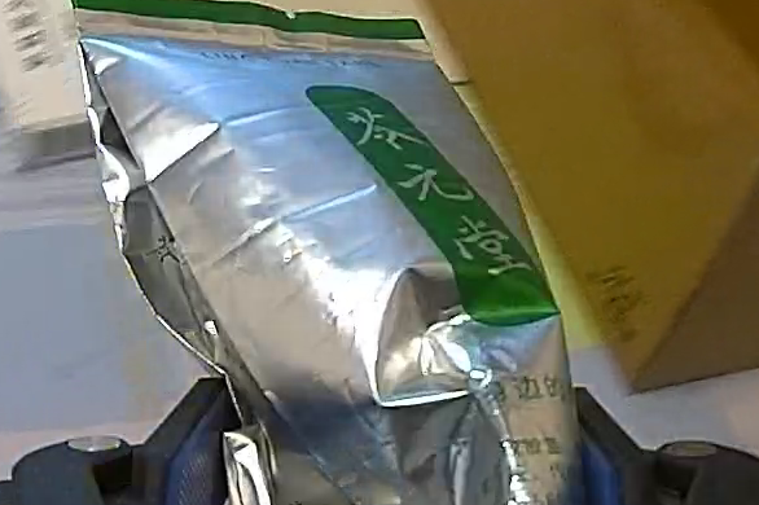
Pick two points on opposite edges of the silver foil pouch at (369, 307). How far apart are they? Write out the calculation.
Physical span ≈ 5.0 cm
Edge pixels: (212, 368), (532, 244)
Span in the image = sqrt((532 - 212)^2 + (368 - 244)^2) = 343 px
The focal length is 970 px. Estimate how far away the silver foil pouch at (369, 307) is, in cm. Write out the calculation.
Depth = focal length * physical span / span in the image = 970 * 5.0 / 343 = 14.1 cm
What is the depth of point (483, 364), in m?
0.13
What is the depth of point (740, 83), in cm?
56.9
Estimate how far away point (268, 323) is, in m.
0.13
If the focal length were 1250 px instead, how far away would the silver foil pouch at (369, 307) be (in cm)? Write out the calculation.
Depth = focal length * physical span / span in the image = 1250 * 5.0 / 343 = 18.2 cm
